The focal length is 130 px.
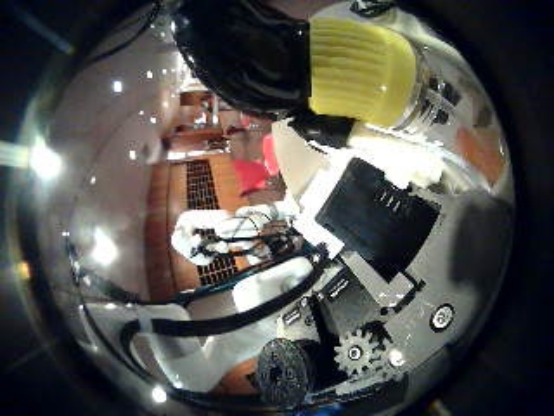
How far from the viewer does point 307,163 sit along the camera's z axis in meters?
0.49

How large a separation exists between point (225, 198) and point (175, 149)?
3094 millimetres

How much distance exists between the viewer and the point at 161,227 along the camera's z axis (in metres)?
2.50

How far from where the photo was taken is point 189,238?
449 millimetres

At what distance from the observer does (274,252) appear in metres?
0.74

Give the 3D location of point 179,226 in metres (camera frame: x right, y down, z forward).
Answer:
(-0.407, 0.090, 0.475)

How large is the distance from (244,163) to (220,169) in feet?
10.50

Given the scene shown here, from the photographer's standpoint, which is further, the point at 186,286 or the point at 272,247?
the point at 186,286

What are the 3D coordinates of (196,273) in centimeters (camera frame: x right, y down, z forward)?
(-168.2, 145.7, 234.3)

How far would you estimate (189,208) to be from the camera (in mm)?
3120

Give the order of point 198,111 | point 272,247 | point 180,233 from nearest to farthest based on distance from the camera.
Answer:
point 180,233, point 272,247, point 198,111

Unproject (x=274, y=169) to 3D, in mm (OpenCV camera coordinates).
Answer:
(-5, -399, 1412)

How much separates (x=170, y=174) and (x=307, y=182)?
4540mm

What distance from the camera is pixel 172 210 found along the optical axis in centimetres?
286.5

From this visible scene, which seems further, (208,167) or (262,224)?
(208,167)

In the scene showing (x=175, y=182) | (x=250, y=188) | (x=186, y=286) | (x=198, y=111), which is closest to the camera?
(x=250, y=188)

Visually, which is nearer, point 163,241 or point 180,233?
point 180,233

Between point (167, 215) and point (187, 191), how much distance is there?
94.3 centimetres

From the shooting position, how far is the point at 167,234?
8.211 ft

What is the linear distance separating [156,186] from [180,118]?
3.78m

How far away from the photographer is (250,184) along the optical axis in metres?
1.32

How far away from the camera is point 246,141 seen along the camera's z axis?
2.91 metres

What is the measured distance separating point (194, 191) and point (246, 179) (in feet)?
9.66
